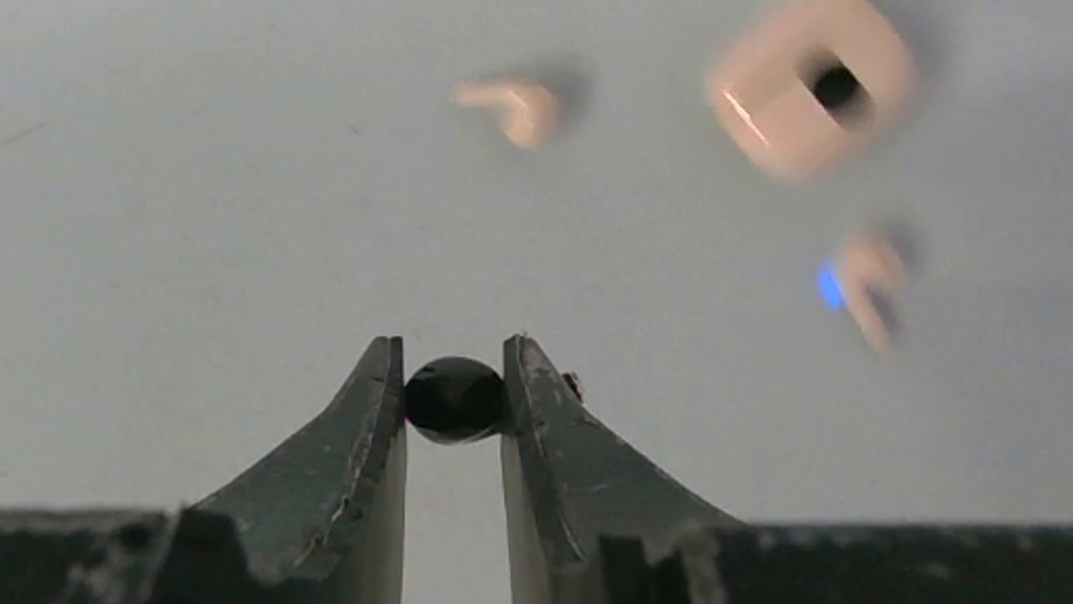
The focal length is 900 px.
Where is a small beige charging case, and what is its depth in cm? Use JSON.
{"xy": [812, 77], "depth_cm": 24.7}
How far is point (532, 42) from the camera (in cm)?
27.6
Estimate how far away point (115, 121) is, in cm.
28.7
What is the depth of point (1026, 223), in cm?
26.1
